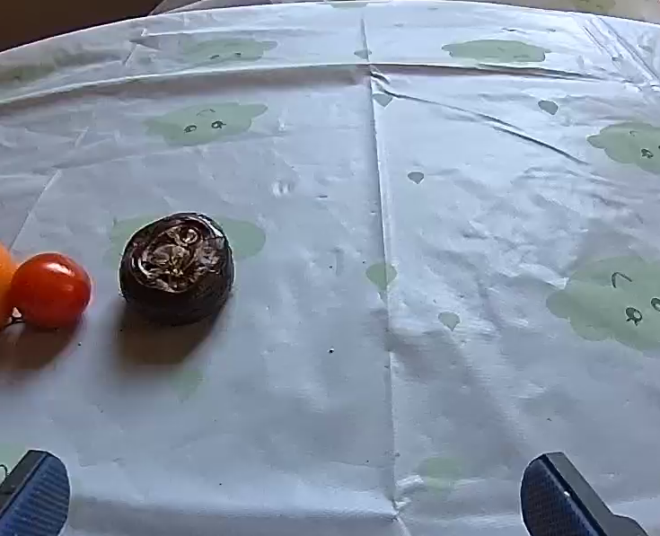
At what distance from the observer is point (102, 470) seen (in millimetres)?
146

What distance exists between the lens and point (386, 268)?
200mm

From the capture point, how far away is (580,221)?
0.702ft

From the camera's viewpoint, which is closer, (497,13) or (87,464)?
(87,464)

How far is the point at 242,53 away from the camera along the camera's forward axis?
0.345m

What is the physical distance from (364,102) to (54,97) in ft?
0.687

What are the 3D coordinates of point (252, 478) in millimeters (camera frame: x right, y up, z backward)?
(-21, -58, -144)

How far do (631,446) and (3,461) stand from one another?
19.6 cm

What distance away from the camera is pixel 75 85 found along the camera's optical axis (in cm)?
33.4

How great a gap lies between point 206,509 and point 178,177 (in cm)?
16.2

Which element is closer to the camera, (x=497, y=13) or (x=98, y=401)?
(x=98, y=401)

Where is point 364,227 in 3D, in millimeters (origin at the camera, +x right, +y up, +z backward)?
(13, 16, -217)

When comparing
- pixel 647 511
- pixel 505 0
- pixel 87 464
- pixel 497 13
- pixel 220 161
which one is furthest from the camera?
pixel 505 0

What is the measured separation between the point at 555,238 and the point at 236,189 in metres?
0.137

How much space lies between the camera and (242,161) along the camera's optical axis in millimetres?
256

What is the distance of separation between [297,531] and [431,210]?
5.44 inches

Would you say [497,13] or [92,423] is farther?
[497,13]

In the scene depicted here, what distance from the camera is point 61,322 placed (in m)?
0.182

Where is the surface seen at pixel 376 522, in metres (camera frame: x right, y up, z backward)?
(0.013, -0.066, -0.132)

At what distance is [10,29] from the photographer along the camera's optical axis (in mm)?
1118

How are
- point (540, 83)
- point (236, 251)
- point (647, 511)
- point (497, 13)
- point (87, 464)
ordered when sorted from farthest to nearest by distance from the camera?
point (497, 13) > point (540, 83) > point (236, 251) > point (87, 464) > point (647, 511)

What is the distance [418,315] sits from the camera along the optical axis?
0.183 meters

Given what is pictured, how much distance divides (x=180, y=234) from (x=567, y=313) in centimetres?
13.8
